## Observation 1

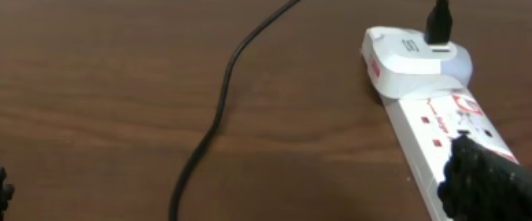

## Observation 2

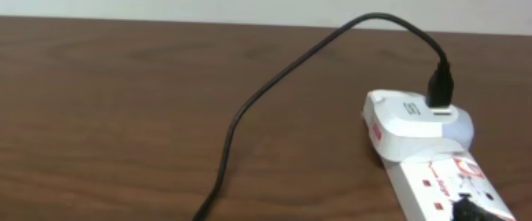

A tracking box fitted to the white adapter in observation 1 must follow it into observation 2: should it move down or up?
down

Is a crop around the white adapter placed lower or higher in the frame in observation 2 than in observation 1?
lower

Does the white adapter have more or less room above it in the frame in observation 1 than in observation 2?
less

